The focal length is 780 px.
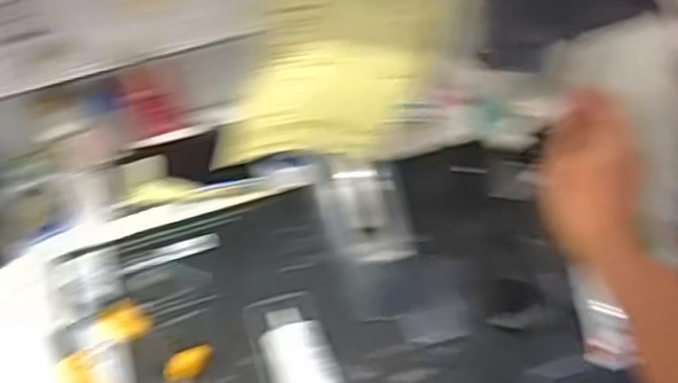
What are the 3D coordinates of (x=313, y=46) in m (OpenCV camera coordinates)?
(-0.015, -0.082, 0.441)

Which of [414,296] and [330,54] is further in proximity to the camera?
[414,296]

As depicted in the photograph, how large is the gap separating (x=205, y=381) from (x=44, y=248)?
0.245m

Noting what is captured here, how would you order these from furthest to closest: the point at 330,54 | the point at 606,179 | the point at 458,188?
the point at 458,188 > the point at 606,179 > the point at 330,54

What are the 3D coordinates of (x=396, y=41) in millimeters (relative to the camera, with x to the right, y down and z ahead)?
(33, -84, 438)

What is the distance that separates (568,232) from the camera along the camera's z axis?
598 millimetres

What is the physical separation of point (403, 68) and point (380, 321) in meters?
0.377

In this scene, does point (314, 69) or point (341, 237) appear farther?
point (341, 237)

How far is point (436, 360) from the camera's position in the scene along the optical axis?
749 millimetres

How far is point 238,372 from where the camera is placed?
757 mm

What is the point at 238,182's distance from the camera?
2.852 feet

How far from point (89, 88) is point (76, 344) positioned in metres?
0.270

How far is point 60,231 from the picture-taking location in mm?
853

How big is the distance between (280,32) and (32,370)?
1.695ft

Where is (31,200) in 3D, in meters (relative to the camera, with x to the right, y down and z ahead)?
(-0.336, 0.009, 0.855)

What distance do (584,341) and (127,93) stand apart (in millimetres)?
541

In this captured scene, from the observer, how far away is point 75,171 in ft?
2.834

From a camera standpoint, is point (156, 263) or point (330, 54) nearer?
point (330, 54)

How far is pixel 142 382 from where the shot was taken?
76.6 centimetres

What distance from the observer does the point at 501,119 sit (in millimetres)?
881

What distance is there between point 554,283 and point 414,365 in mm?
158

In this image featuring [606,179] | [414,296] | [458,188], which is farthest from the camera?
[458,188]

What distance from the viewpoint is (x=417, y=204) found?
841 millimetres
